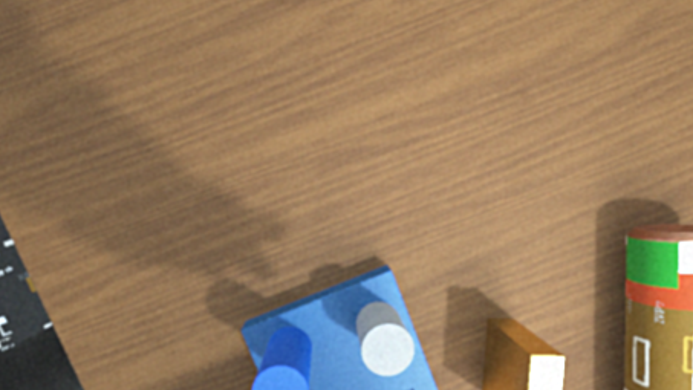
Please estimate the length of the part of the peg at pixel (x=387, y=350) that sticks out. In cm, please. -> 4.5
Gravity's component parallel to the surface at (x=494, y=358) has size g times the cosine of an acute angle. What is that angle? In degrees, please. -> 0
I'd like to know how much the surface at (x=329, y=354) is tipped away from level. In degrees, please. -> 0
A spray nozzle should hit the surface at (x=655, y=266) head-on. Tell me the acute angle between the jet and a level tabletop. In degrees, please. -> 30
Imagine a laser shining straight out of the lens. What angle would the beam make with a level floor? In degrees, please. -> 87
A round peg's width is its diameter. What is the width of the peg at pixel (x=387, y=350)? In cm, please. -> 2.6
